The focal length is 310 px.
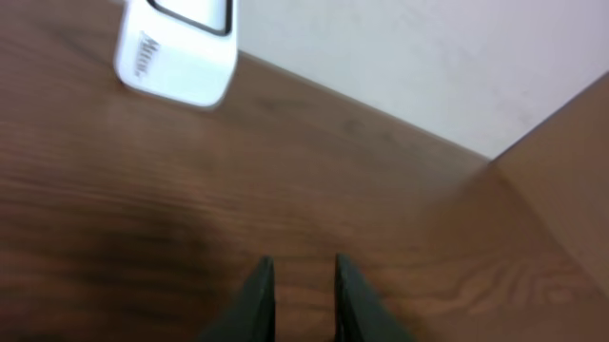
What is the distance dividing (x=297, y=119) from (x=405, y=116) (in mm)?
283

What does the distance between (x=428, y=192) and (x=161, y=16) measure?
15.53 inches

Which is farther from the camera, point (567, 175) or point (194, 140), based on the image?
point (567, 175)

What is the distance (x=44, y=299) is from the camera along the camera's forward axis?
0.469ft

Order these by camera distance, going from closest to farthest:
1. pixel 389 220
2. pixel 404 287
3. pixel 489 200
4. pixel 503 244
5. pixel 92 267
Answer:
pixel 92 267
pixel 404 287
pixel 389 220
pixel 503 244
pixel 489 200

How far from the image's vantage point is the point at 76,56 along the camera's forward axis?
0.856 ft

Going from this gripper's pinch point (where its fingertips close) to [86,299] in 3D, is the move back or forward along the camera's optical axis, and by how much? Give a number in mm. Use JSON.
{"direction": "forward", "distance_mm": 56}

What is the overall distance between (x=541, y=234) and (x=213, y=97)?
66.0 centimetres

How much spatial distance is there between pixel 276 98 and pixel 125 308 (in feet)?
0.976

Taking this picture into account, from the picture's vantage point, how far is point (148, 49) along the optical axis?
0.231m

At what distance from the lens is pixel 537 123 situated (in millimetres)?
712

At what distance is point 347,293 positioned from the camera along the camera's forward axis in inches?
2.95

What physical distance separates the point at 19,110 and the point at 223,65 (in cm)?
14.1

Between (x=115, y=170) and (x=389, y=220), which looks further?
(x=389, y=220)

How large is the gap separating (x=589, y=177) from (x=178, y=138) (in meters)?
0.785

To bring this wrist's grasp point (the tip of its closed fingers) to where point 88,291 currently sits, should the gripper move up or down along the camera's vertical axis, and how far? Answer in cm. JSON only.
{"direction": "down", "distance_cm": 2.6}

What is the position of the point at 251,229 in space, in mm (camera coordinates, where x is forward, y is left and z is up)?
(234, 38, -45)

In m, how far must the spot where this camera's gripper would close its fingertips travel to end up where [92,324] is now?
0.119

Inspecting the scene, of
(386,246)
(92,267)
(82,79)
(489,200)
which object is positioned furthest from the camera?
(489,200)

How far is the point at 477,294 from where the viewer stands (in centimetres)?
33.5

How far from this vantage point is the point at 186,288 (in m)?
0.180

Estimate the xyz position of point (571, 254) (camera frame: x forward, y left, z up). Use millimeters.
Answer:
(606, -535, -168)

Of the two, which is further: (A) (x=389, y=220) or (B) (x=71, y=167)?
(A) (x=389, y=220)

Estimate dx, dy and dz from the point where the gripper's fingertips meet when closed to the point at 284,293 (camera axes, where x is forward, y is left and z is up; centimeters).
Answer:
(11.7, 1.1, -5.0)

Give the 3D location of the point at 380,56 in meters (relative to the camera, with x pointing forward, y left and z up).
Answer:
(0.472, -0.120, 0.174)

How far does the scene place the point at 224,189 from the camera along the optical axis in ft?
0.812

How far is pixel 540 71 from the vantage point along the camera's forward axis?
590 mm
